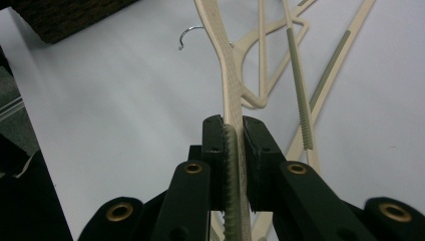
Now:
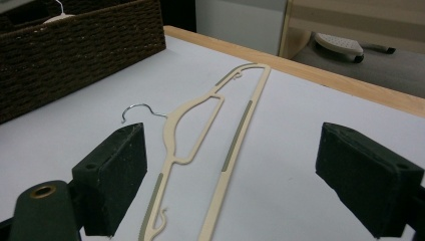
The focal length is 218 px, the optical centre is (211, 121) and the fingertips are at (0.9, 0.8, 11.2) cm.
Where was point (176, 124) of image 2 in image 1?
[245, 53]
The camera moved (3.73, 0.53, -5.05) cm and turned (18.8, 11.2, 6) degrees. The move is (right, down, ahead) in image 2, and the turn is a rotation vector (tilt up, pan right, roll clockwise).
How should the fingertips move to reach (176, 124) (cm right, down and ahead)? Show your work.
In image 1: (245, 53)
Lens distortion: small
Without the rotation = (245, 53) rotated by (-18.8, -11.2, -6) degrees = (198, 126)
Parallax in x = 198 - 176 = 22 px
Pixels from centre = 198 - 211 = -13 px
Depth = (focal length * move right - pixels from centre * move ahead) / parallax = (218 * 3.73 - (-13) * (-5.05)) / 22 = (813.14 - 65.65) / 22 = 747.49 / 22 = 34.0 cm
Right of the camera = (x - centre x) * depth / focal length = (176 - 211) * 34.0 / 218 = -5.5 cm
Down from the camera = (y - centre y) * depth / focal length = (124 - 121) * 34.0 / 218 = 0.5 cm
Offset = (right, down, depth) - fingertips = (-5.5, 0.5, 34.0) - (0.9, 0.8, 11.2) = (-6.4, -0.3, 22.8) cm
Between the fingers? no
